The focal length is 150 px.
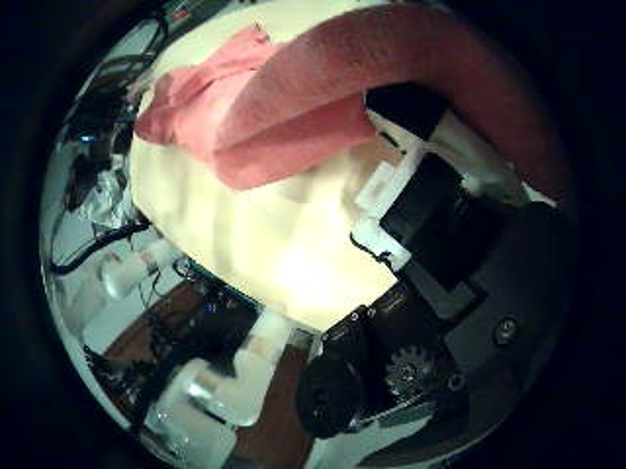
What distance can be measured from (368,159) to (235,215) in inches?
10.02

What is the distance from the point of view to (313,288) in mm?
285

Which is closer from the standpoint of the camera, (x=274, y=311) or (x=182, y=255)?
(x=274, y=311)

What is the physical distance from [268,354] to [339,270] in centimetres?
23.8

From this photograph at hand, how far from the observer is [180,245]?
0.365 m

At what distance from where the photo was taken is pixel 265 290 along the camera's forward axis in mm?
323

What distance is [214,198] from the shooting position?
273mm

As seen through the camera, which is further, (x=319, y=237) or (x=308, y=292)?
(x=308, y=292)

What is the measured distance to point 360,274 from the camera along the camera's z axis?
24.9cm

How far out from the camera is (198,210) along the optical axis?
0.296 m

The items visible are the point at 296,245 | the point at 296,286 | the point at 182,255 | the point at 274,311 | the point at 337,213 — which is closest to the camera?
the point at 337,213

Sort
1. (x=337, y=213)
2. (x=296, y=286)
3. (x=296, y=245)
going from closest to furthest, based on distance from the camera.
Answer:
(x=337, y=213)
(x=296, y=245)
(x=296, y=286)

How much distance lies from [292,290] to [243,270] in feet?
0.403

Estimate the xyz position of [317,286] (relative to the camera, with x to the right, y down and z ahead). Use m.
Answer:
(0.019, 0.110, 0.281)

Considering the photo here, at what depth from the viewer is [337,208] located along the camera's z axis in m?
0.221

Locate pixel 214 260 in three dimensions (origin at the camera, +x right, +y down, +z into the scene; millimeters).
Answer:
(-244, 78, 338)

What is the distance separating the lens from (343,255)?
0.245 m

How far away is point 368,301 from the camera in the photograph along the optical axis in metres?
0.265

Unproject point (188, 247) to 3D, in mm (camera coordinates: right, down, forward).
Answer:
(-347, 48, 354)

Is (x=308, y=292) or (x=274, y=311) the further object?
(x=274, y=311)

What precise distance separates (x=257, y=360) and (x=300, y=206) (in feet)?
1.029

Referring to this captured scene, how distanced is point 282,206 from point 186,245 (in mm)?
344

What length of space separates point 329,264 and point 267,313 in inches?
9.00
